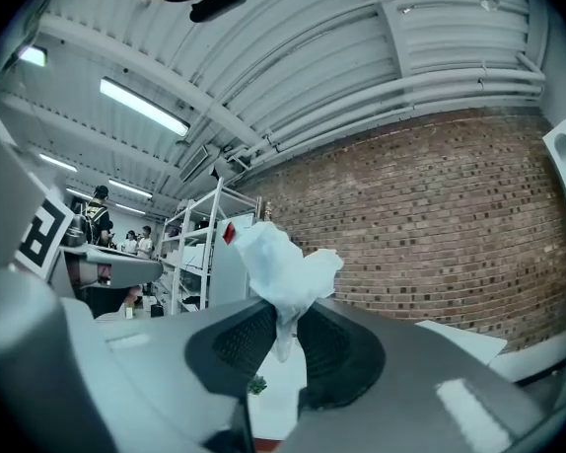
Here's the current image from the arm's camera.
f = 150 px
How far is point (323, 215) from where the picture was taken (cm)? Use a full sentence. Along the camera's viewing axis, point (323, 215) is 138.3 cm out.
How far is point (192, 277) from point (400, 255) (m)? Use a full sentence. The Euclidean distance from point (192, 277) to point (400, 255) measures 2.649 m.
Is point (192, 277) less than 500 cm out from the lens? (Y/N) Y
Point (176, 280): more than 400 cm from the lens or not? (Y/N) N
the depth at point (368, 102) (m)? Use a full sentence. Point (368, 102) has a depth from the camera of 1.018 m.
